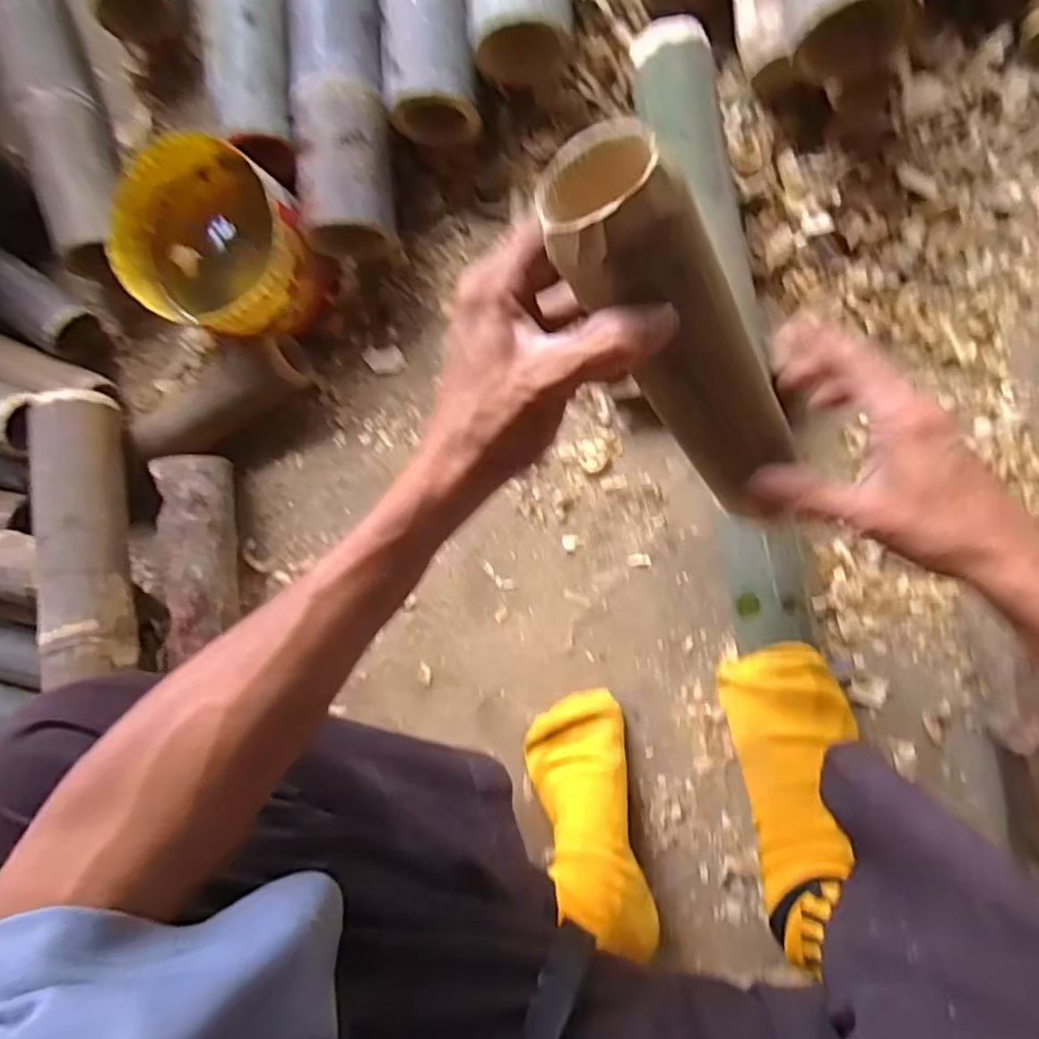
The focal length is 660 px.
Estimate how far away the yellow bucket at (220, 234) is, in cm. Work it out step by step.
Opposite edges: (106, 258), (326, 258)
Actual span ≈ 19.5 cm
Span in pixels = 326 - 106 = 220 px
Distance from the camera = focal length · actual span / span in pixels = 660 · 19.5 / 220 = 58.5 cm
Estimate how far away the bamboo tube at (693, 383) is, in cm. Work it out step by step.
Opposite edges: (570, 139), (784, 463)
Actual span ≈ 17.7 cm
Span in pixels = √((784 - 570)² + (463 - 139)²) = 388 px
Distance from the camera = focal length · actual span / span in pixels = 660 · 17.7 / 388 = 30.1 cm
